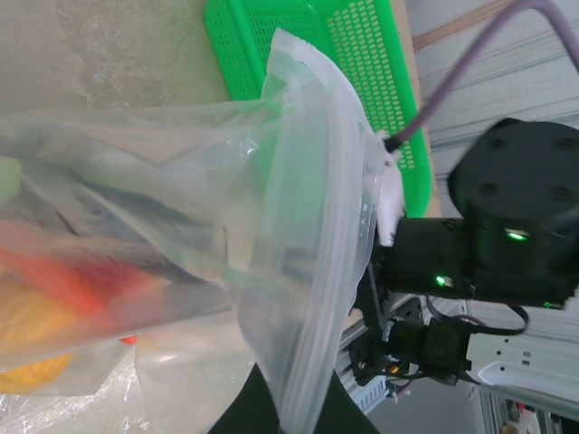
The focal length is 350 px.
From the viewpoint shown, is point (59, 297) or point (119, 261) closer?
point (59, 297)

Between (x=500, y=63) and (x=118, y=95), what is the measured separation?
0.664 m

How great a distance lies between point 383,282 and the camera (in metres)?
0.239

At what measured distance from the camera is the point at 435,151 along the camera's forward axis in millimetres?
775

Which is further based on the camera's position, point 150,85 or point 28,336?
point 150,85

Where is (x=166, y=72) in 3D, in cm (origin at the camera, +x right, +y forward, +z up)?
(-12.4, 36.5, 14.8)

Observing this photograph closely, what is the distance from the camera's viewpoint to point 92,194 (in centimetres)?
30.4

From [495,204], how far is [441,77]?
26.67 inches

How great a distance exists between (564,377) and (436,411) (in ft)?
1.140

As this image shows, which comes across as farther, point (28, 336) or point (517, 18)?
point (517, 18)

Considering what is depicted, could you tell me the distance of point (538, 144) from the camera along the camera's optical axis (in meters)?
0.160

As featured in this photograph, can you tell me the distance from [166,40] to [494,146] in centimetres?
33.5

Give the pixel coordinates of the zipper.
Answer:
(312, 307)

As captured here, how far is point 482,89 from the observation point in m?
0.681

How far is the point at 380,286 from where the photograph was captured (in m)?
0.236

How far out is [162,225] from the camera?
1.091 ft

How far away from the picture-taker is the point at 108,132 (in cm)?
30.8

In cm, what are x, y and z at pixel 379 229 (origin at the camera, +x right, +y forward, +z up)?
(6.2, 23.4, -1.0)
